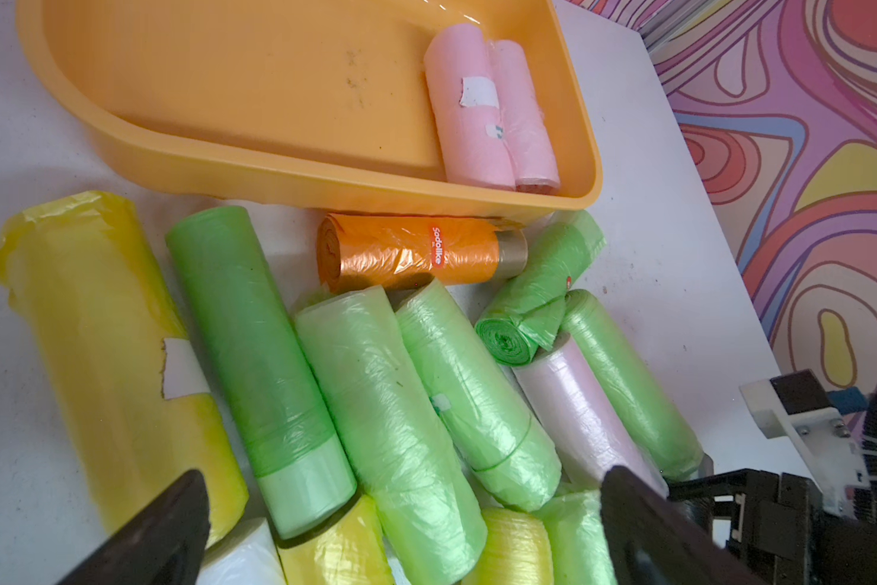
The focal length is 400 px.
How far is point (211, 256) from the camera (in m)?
0.188
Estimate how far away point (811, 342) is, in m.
0.537
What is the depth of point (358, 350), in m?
0.195
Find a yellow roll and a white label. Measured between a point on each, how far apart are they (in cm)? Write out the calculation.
Yellow roll: pixel (336, 569), depth ≈ 16.9 cm
White label: pixel (182, 379), depth ≈ 16.3 cm
Difference across the image ≈ 9.9 cm
Depth difference = 16.9 - 16.3 = 0.6 cm
Straight-line distance = √(difference across the image² + depth difference²) = √(9.9² + 0.6²) = 9.9 cm
